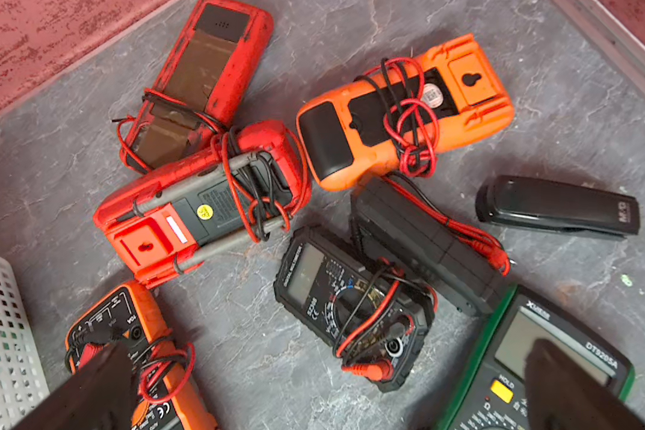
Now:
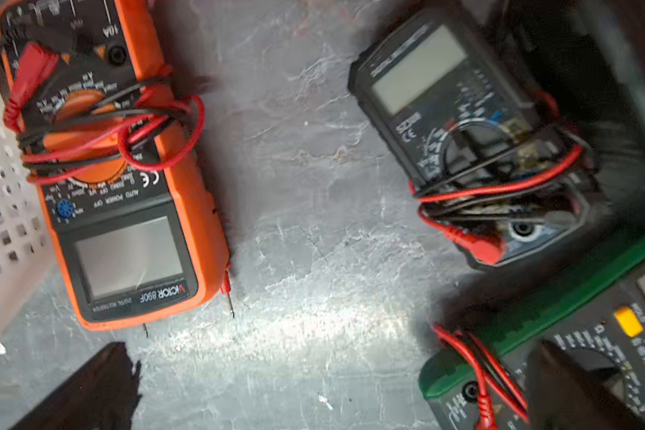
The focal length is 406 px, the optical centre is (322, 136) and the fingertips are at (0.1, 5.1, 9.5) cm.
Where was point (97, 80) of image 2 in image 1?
[126, 353]
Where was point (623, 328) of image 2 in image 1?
[501, 398]
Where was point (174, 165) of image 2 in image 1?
[178, 393]
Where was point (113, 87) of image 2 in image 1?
[136, 354]
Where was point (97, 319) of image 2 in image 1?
out of view
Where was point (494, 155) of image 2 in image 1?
[359, 306]
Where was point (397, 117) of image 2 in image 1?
[306, 306]
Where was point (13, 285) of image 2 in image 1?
out of view
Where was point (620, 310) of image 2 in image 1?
[493, 384]
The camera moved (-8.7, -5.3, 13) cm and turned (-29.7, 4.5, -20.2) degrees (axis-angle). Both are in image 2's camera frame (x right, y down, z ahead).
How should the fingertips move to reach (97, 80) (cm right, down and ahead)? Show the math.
In image 1: (126, 353)
Lens distortion: small, but non-square pixels can throw off triangulation
Depth by eye ≈ 20.2 cm
Right of the camera ≈ -11.2 cm
Down from the camera ≈ -2.6 cm
From the fingertips = (right, down, depth) - fingertips = (-11.2, -2.6, 20.2) - (0.1, 5.1, 9.5) = (-11.3, -7.7, 10.7) cm
Between the fingers? no
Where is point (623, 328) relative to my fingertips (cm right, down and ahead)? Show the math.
In image 1: (501, 398)
Lens distortion: small
With the camera's turn undone = (501, 398) rotated by (29.7, -4.5, 20.2) degrees = (388, 189)
Shift in x = 388 - 623 = -235 px
Pixels from centre = 388 - 322 = 66 px
Depth = (focal length × move right - pixels from centre × move ahead) / shift = (406 × (-8.7) - 66 × 13) / (-235) = (-3532.2 - 858) / (-235) = -4390.2 / (-235) = 18.7 cm
Right of the camera ≈ 13.9 cm
Down from the camera ≈ 8.3 cm
From the fingertips = (right, down, depth) - fingertips = (13.9, 8.3, 18.7) - (0.1, 5.1, 9.5) = (13.8, 3.2, 9.2) cm
Between the fingers? no
